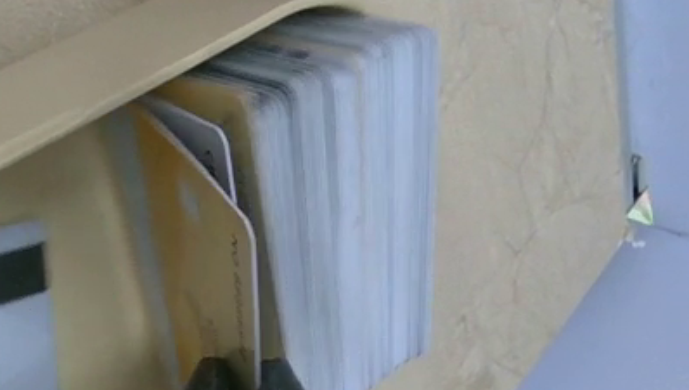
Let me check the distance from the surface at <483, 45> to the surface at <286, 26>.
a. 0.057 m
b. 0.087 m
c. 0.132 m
c

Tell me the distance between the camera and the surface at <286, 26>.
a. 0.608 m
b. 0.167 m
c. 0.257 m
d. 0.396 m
b

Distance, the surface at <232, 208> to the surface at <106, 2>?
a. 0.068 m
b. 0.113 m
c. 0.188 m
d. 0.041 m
a

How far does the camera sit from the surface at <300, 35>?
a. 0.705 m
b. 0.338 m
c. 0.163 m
c

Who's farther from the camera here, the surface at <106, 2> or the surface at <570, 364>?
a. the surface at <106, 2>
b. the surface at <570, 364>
b

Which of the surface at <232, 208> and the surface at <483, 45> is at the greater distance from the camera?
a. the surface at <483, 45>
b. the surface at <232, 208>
a

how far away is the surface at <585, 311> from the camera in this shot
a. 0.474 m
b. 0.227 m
a

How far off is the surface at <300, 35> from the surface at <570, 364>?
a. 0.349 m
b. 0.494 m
a

